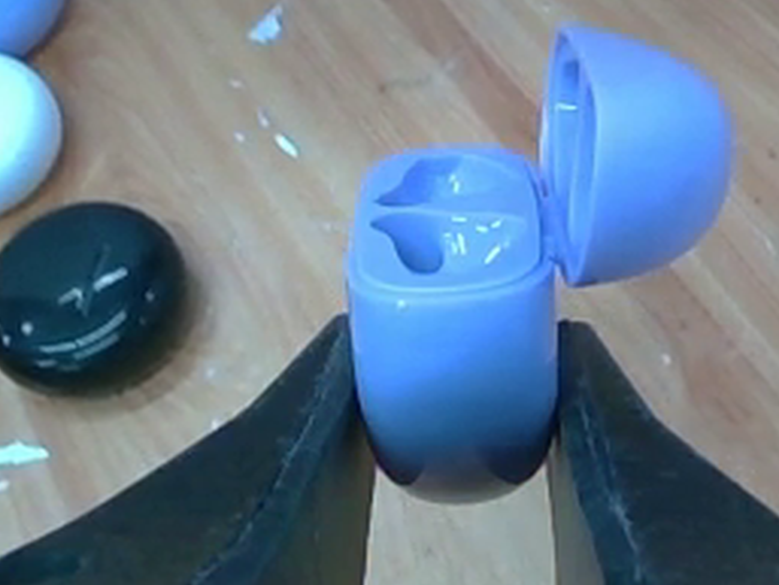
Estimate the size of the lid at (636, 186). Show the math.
Actual span ≈ 2.3 cm
Endpoints: (636, 40), (636, 274)
Apparent span = 274 - 40 = 234 px
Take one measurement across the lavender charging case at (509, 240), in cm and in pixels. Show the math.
Actual span ≈ 4.7 cm
Endpoints: (371, 435), (649, 45)
Apparent span = √((649 - 371)² + (435 - 45)²) = 479 px
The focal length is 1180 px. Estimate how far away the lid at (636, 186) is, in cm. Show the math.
Distance = focal length · actual span / apparent span = 1180 · 2.3 / 234 = 11.6 cm
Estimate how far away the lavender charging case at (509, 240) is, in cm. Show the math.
Distance = focal length · actual span / apparent span = 1180 · 4.7 / 479 = 11.6 cm
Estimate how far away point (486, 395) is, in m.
0.112
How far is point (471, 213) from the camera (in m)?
0.119
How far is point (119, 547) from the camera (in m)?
0.078
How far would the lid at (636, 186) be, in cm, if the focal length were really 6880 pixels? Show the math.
Distance = focal length · actual span / apparent span = 6880 · 2.3 / 234 = 67.6 cm
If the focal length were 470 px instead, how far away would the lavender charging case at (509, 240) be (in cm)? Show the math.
Distance = focal length · actual span / apparent span = 470 · 4.7 / 479 = 4.6 cm
